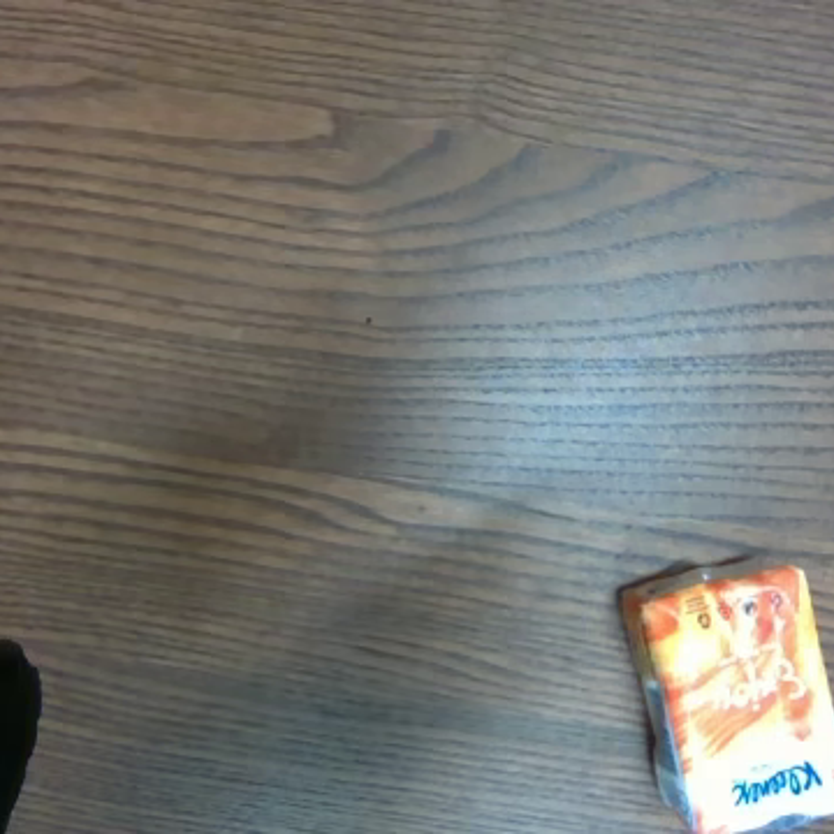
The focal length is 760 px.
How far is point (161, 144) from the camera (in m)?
0.254
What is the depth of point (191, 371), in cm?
25.2
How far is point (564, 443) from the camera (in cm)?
25.3
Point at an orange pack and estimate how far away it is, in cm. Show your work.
Position in the image: (723, 638)
Edges: (651, 716), (826, 680)
Size in the image = sqrt((826 - 651)^2 + (716 - 680)^2) = 179 px
Physical size: about 5.2 cm
Depth = focal length * physical size / size in the image = 760 * 5.2 / 179 = 22.1 cm
